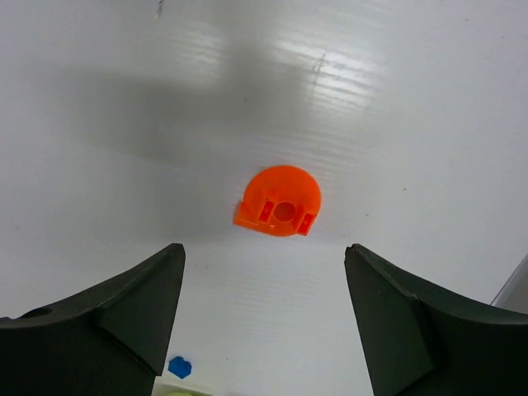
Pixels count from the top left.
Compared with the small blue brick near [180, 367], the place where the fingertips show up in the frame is higher.
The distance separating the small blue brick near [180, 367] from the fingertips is 164 millimeters.
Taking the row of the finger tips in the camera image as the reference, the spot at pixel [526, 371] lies below it.
